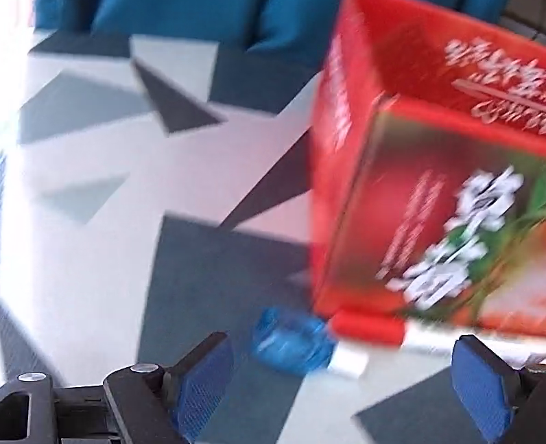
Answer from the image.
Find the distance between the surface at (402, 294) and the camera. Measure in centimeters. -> Roughly 25.8 cm.
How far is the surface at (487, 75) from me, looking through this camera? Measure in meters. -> Roughly 0.399 m.
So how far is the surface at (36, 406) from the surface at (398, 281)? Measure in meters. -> Roughly 0.200 m.
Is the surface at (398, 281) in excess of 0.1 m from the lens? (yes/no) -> Yes.
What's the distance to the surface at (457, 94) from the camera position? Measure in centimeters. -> Roughly 41.1 cm.
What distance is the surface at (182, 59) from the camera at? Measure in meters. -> Roughly 0.482 m.
